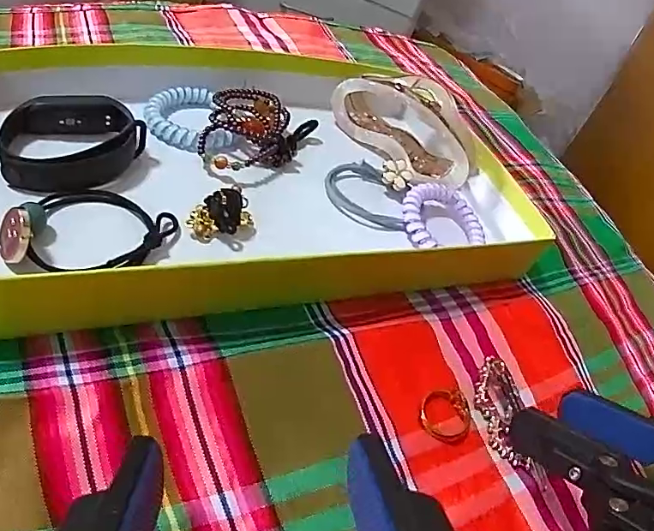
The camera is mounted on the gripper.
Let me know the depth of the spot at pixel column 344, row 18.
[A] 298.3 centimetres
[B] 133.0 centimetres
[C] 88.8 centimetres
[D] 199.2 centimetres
C

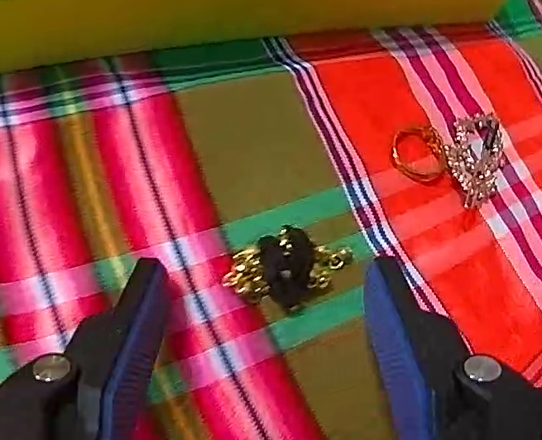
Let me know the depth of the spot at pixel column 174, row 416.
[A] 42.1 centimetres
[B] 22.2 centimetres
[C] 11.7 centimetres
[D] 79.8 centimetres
C

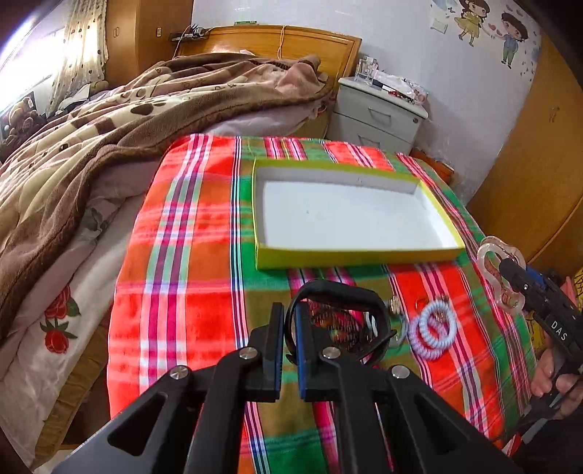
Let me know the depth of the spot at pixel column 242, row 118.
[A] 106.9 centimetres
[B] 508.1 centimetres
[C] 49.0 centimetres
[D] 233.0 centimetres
C

